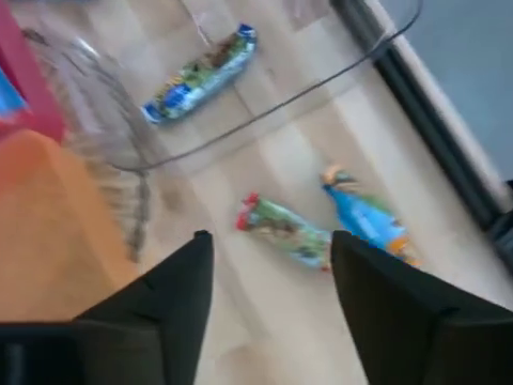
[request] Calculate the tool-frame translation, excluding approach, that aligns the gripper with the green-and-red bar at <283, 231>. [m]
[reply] right: 0.022, down: 0.089
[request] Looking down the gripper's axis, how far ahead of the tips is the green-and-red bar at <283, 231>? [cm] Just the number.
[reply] 18.6
